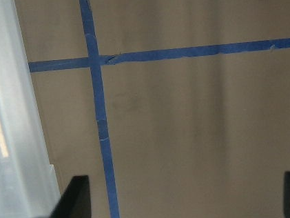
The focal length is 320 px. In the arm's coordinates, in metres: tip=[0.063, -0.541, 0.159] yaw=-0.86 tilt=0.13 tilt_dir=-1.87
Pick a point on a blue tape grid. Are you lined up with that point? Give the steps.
Blue tape grid: pixel (215, 50)
Spot straight below the gripper: (160, 86)
Gap right in the image ≈ 0.056 m
Gap up in the image ≈ 0.035 m
Image right, in the arm's axes = (cos(yaw), sin(yaw)) = (cos(-0.86), sin(-0.86)) = (0.652, -0.758)
Image up, in the arm's axes = (-sin(yaw), cos(yaw)) = (0.758, 0.652)
Move = gap right × image right + gap up × image up = 0.056 × (0.652, -0.758) + 0.035 × (0.758, 0.652) = (0.063, -0.020) m
Goal = tip + move = (0.063, -0.541) + (0.063, -0.020) = (0.126, -0.561) m
Distance to move = √(0.063² + (-0.020)²) = 0.066 m
Lined up (within 0.02 m)? 0.066 ≥ 0.02, so no
